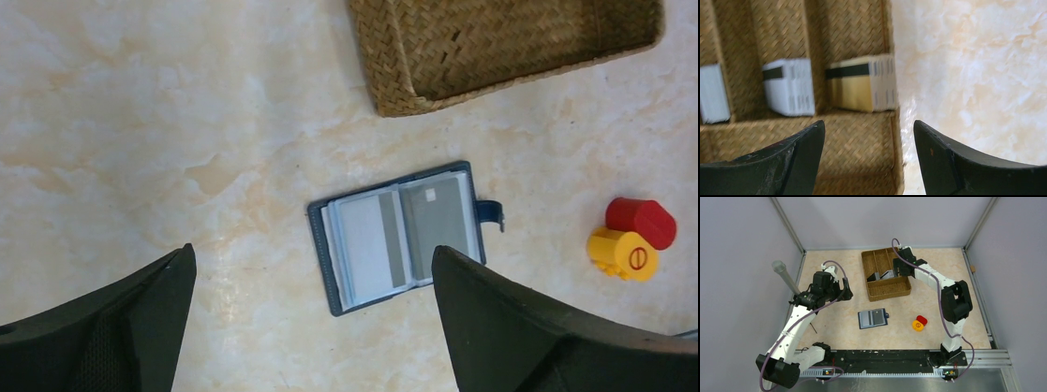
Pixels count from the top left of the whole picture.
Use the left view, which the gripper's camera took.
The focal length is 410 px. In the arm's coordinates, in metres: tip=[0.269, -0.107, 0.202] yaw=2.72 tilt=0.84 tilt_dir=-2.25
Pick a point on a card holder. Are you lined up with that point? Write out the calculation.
Card holder: at (401, 235)
Where the gripper would land, going straight down: (249, 212)
Error right in the picture ≈ 0.130 m
Error up in the picture ≈ -0.022 m
Picture right, in the arm's axes = (cos(yaw), sin(yaw)) = (cos(2.72), sin(2.72)) = (-0.912, 0.409)
Picture up, in the arm's axes = (-sin(yaw), cos(yaw)) = (-0.409, -0.912)
Move = error right · picture right + error up · picture up = 0.130 · (-0.912, 0.409) + (-0.022) · (-0.409, -0.912) = (-0.110, 0.073) m
Target = tip + move = (0.269, -0.107) + (-0.110, 0.073) = (0.159, -0.034) m
Length of the move = √((-0.110)² + 0.073²) = 0.132 m
Lined up (within 0.02 m)? 0.132 ≥ 0.02, so no
